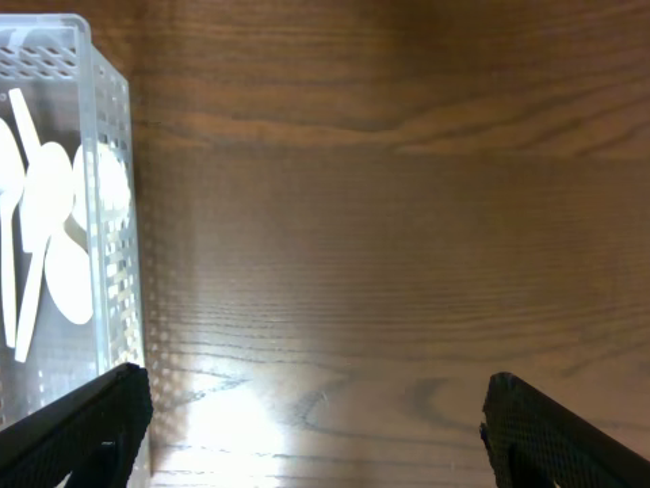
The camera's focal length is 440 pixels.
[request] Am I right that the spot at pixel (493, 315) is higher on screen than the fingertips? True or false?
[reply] true
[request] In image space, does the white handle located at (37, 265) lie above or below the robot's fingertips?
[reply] above
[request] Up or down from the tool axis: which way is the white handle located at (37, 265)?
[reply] down
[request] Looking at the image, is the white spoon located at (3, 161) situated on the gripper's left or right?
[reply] left
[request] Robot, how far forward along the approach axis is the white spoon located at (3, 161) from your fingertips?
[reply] 0.230 metres
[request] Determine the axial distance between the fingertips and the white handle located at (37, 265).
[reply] 0.211 metres
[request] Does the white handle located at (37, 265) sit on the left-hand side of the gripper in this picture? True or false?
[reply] true
